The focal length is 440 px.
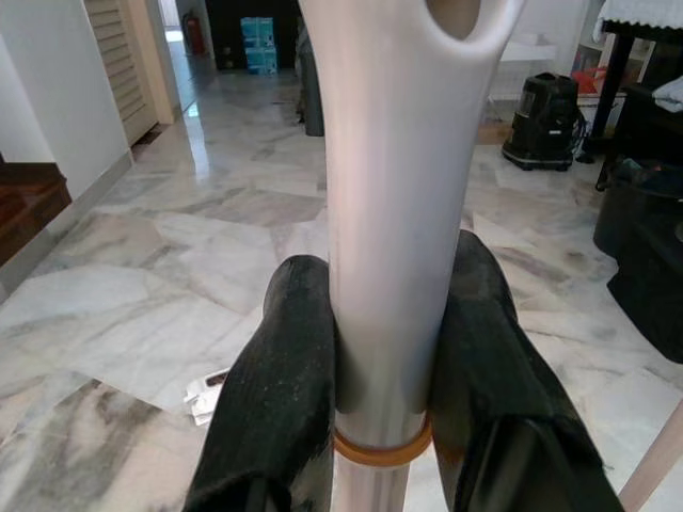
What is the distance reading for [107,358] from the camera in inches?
42.23

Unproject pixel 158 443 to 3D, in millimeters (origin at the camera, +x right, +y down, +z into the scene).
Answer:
(-394, 392, 888)

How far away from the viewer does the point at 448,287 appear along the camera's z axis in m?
0.077

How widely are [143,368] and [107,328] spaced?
0.688 feet

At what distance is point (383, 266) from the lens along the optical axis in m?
0.065

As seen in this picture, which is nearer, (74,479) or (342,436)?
(342,436)

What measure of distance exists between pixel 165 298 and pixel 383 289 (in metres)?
1.321

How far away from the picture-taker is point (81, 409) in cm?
95.6

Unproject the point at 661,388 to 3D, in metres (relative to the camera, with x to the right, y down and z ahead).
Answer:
(0.720, 0.312, 0.997)

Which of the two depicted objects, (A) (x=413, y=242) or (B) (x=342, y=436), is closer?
(A) (x=413, y=242)

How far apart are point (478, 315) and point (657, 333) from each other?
4.217 ft

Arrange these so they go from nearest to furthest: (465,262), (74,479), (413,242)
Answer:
(413,242) < (465,262) < (74,479)

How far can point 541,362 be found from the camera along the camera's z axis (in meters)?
0.066

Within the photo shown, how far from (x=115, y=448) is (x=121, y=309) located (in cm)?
45.5

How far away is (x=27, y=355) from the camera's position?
108.7 cm

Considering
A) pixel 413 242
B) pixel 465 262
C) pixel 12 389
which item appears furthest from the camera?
pixel 12 389

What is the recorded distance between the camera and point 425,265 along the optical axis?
65 mm

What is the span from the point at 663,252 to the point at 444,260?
1.259 m

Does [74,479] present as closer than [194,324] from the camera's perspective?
Yes

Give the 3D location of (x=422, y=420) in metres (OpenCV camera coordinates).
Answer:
(0.015, 0.034, 0.087)

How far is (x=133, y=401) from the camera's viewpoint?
0.969m

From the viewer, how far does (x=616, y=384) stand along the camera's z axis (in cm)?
100.5
